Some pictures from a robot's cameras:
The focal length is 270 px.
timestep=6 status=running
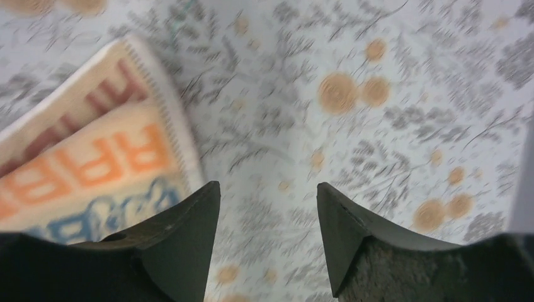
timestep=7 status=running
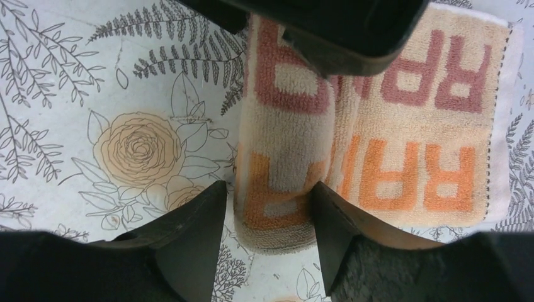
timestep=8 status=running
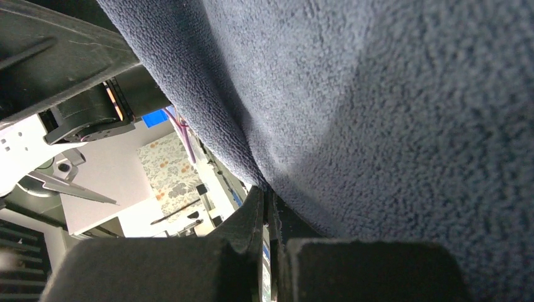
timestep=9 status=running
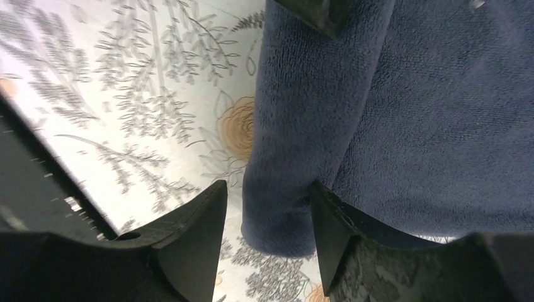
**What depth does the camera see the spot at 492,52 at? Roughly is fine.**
14 cm.

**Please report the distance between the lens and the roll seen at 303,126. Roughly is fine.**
13 cm.

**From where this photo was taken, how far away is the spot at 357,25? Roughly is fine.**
11 cm.

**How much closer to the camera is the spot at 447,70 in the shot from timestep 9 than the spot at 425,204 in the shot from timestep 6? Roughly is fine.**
17 cm.

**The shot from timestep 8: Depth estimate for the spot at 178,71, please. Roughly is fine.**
11 cm.

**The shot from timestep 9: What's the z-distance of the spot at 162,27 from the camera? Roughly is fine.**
14 cm.

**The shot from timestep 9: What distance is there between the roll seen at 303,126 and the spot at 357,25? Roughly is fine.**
5 cm.

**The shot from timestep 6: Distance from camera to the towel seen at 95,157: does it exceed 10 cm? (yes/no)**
Yes.

